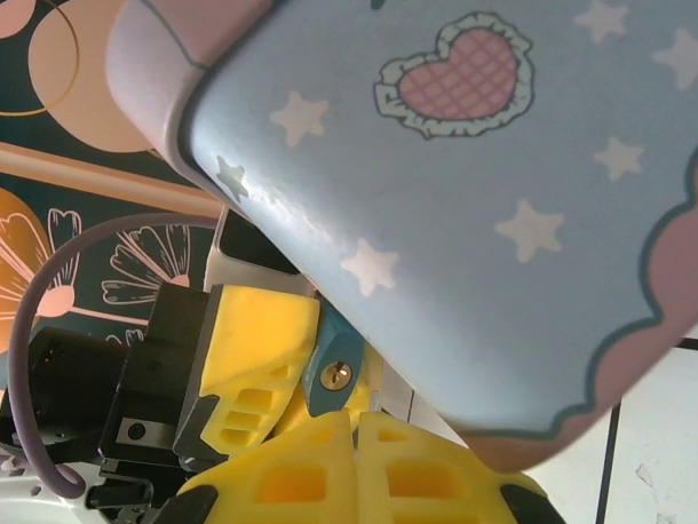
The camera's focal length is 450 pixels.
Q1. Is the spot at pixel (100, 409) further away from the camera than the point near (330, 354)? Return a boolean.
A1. true

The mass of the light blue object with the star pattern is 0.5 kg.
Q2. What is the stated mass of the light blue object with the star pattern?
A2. 0.5 kg

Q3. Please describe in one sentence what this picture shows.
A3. The picture shows a close view of a blue and pink object decorated with stars and a heart, above yellow gripper jaws and other mechanical parts, with a dark floral pattern and white tiles behind them.

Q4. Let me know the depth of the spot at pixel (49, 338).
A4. 22.3cm

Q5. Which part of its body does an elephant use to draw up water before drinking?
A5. An elephant uses its trunk to draw up water.

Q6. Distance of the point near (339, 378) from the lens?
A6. 12.2cm

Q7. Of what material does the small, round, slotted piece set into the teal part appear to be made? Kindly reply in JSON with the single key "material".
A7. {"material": "brass-coloured metal"}

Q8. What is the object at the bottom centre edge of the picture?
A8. A pair of yellow gripper jaws

